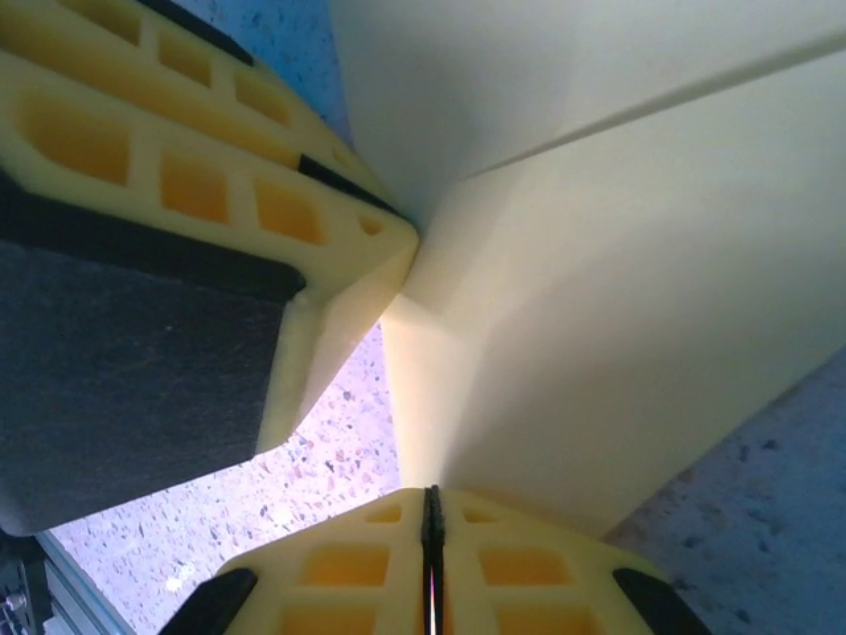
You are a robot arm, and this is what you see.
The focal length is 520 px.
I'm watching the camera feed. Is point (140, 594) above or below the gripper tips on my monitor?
below
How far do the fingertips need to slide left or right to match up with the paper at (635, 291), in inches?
1.1 in right
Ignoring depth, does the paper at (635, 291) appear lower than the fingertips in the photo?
no
